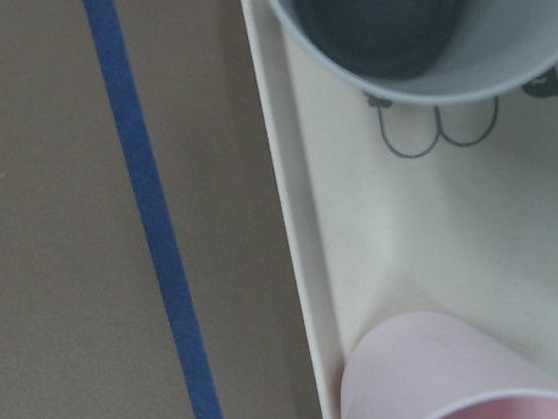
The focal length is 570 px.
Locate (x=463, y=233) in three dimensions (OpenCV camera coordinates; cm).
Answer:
(6.6, 0.9, 19.9)

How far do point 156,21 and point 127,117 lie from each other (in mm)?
34

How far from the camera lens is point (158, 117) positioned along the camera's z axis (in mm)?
198

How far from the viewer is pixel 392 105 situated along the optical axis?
193 millimetres

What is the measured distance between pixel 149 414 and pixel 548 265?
0.155 meters

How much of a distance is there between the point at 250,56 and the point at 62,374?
0.437 feet

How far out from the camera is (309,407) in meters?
0.213

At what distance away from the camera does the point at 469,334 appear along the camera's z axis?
0.186 meters

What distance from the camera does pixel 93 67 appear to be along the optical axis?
0.196m

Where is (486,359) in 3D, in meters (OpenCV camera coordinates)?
(0.061, 0.044, 0.165)

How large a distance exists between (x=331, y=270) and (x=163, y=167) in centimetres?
6.9

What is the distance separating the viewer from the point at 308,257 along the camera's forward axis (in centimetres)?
20.1

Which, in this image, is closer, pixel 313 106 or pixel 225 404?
pixel 313 106

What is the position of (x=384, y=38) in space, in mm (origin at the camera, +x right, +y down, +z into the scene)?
(35, -58, 187)

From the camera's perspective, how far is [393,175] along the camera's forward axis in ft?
0.645

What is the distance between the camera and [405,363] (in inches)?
6.72

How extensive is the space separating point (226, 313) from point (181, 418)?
0.044 metres

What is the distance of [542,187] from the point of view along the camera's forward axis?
197 millimetres

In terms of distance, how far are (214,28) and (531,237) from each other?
13.3 centimetres
